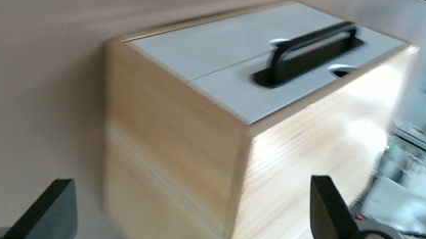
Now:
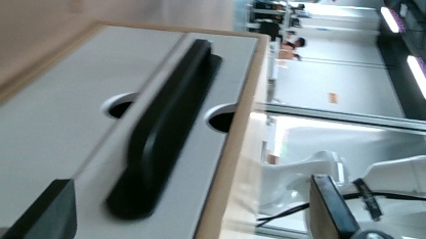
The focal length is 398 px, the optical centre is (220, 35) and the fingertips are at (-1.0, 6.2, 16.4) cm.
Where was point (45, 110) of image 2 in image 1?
[238, 31]
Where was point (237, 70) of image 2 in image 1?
[370, 53]
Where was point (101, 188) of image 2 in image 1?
[253, 70]
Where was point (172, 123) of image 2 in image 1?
[306, 58]
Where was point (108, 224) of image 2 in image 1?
[249, 83]
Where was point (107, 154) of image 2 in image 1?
[262, 59]
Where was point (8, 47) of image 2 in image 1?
out of view
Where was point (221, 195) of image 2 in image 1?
[315, 97]
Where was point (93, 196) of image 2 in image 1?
[248, 71]
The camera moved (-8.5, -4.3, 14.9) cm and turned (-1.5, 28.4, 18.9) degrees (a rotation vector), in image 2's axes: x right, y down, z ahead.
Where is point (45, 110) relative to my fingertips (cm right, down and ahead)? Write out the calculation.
Match in image 1: (238, 31)
Lens distortion: small
Corrected for the turn = (238, 31) rotated by (1.5, -28.4, -18.9) degrees = (27, 49)
Parallax in y = 49 - 110 = -61 px
Pixels from centre = 49 - 35 = 14 px
Depth = (focal length · move down - pixels from centre · move ahead) / parallax = (398 · (-4.3) - 14 · 14.9) / (-61) = (-1711.4 - 208.6) / (-61) = -1920 / (-61) = 31.5 cm
Right of the camera ≈ -13.9 cm
Down from the camera ≈ 6.1 cm
Offset = (right, down, depth) - fingertips = (-13.9, 6.1, 31.5) - (-1.0, 6.2, 16.4) = (-12.9, -0.1, 15.1) cm
Is that point where the fingertips would close? no
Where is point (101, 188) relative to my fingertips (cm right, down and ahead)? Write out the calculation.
Match in image 1: (253, 70)
Lens distortion: small
Corrected for the turn = (253, 70) rotated by (1.5, -28.4, -18.9) degrees = (59, 83)
Parallax in y = 83 - 188 = -105 px
Pixels from centre = 83 - 35 = 48 px
Depth = (focal length · move down - pixels from centre · move ahead) / parallax = (398 · (-4.3) - 48 · 14.9) / (-105) = (-1711.4 - 715.2) / (-105) = -2426.6 / (-105) = 23.1 cm
Right of the camera ≈ -6.9 cm
Down from the camera ≈ 9.0 cm
Offset = (right, down, depth) - fingertips = (-6.9, 9.0, 23.1) - (-1.0, 6.2, 16.4) = (-5.9, 2.8, 6.7) cm
Is that point where the fingertips would close? no
